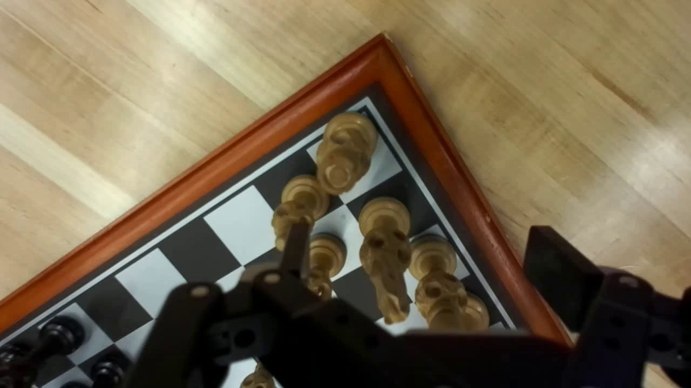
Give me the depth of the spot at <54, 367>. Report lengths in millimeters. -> The spot at <54, 367> sits about 294 millimeters away.
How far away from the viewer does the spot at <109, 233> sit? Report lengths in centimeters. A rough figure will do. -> That's 26 centimeters.
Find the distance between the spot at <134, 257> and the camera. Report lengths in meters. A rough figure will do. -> About 0.26 meters.
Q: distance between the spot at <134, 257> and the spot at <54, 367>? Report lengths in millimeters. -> Close to 122 millimeters.
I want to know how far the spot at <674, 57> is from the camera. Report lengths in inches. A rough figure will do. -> Maybe 9 inches.
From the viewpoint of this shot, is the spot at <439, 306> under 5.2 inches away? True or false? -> False
